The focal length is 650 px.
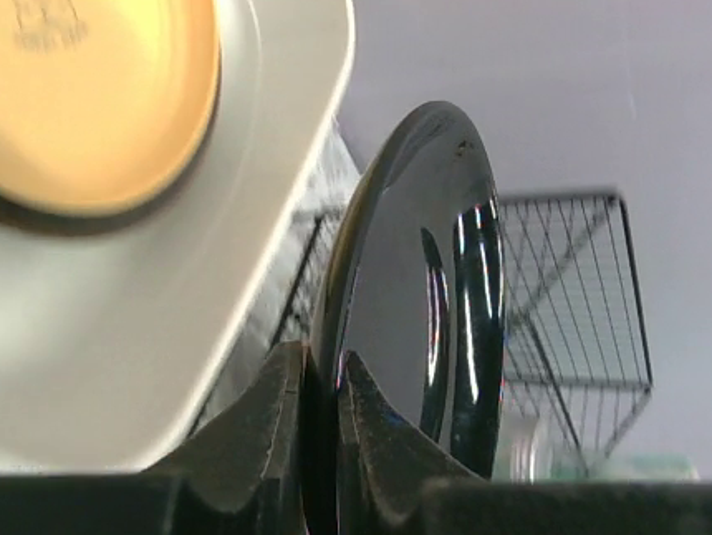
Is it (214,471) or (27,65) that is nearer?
(214,471)

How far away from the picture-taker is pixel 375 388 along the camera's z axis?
0.376ft

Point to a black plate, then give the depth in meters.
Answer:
[414, 280], 0.205 meters

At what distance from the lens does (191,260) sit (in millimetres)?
342

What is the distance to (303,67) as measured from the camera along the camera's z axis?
1.350 ft

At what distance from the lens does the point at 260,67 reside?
1.388 feet

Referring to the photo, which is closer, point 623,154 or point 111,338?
point 111,338

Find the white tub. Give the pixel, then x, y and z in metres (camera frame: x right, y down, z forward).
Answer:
(58, 330), at (-0.144, 0.031, 0.308)

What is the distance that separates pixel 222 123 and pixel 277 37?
7.0 centimetres

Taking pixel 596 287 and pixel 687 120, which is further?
pixel 596 287

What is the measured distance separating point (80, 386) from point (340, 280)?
209 mm

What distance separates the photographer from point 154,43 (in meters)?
0.339

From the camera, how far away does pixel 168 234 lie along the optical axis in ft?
1.183

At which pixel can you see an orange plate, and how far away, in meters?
(25, 32), 0.279 meters

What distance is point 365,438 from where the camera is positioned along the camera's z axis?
3.58 inches

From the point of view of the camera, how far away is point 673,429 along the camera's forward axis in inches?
30.41

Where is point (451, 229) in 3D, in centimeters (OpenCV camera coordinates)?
(3.2, -1.3, 22.2)

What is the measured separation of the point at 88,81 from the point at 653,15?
0.326 m

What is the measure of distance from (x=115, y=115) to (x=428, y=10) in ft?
0.760

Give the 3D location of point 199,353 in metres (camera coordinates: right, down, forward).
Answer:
(-0.073, 0.040, 0.298)
